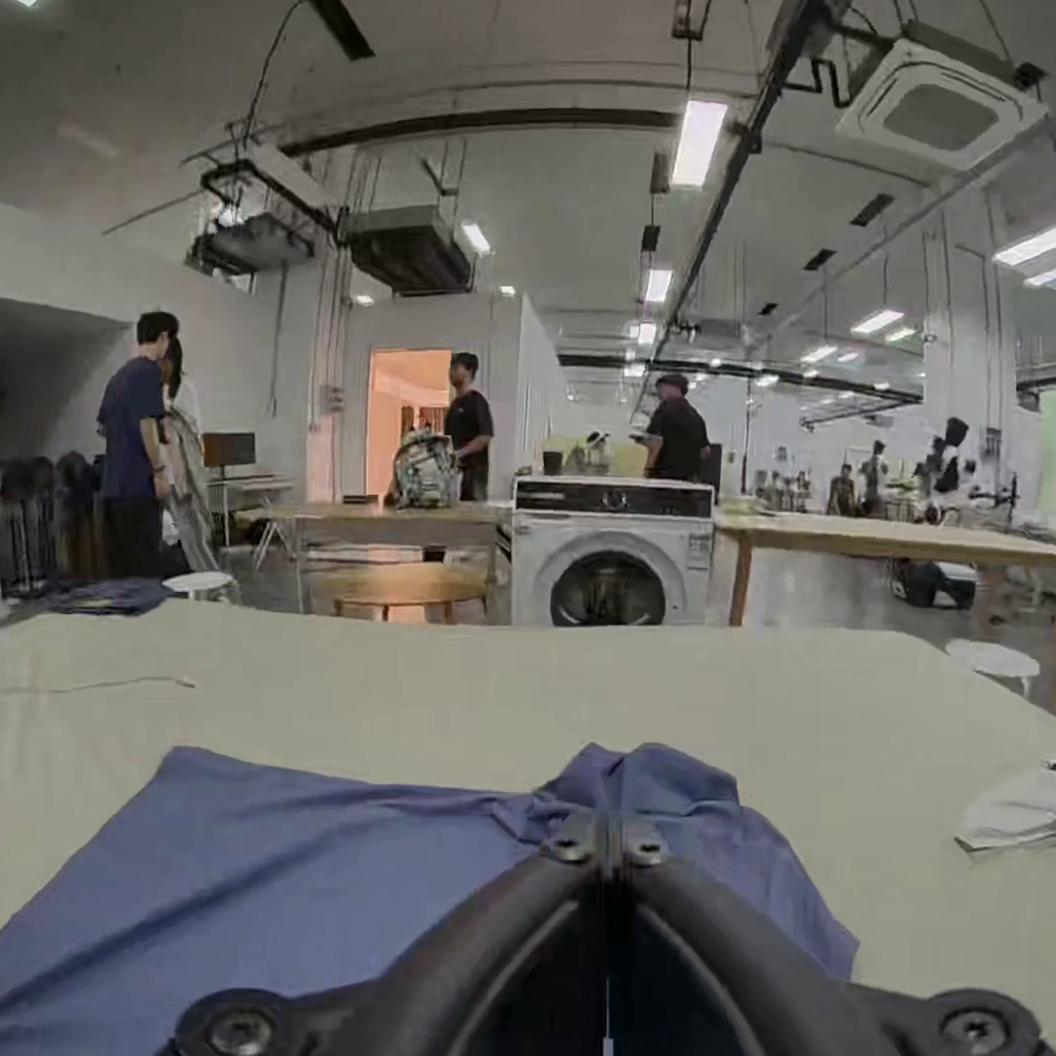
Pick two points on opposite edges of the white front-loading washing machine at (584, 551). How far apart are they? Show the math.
Real size ≈ 58.5 cm
Edge pixels: (512, 551), (712, 551)
Size in the image = 712 - 512 = 200 px
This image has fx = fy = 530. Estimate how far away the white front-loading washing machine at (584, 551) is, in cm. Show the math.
Depth = focal length * real size / size in the image = 530 * 58.5 / 200 = 155.0 cm
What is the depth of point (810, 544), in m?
1.521
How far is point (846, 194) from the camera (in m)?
5.634
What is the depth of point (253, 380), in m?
5.099
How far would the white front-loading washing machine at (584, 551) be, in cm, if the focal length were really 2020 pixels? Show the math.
Depth = focal length * real size / size in the image = 2020 * 58.5 / 200 = 590.9 cm
